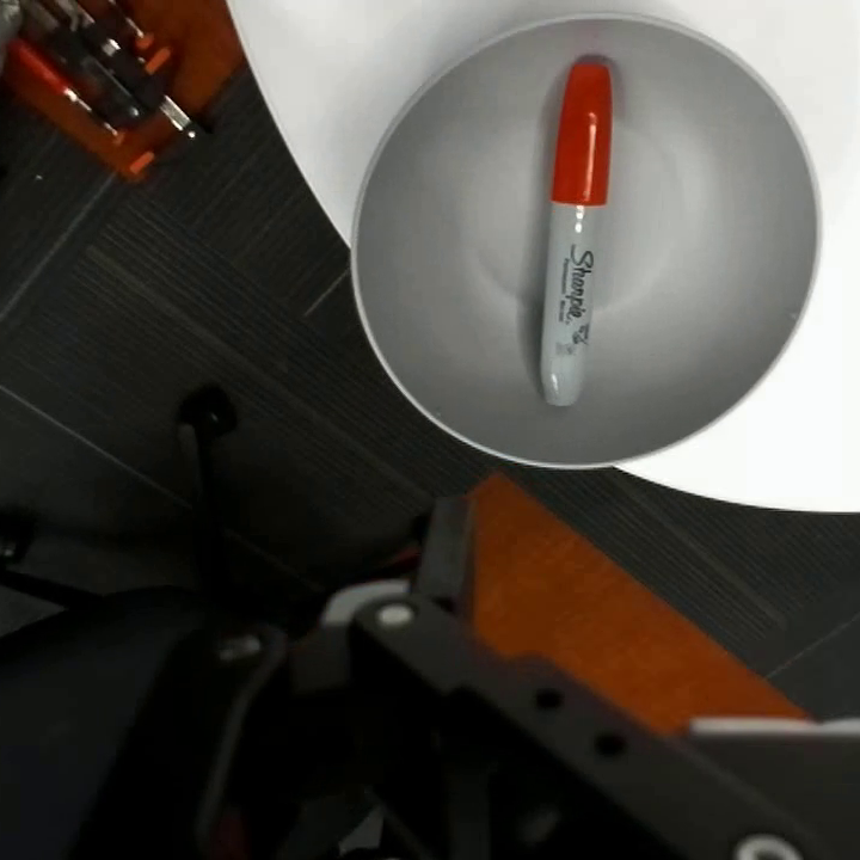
the grey bowl width estimate: 17 cm
the grey bowl camera distance: 36 cm
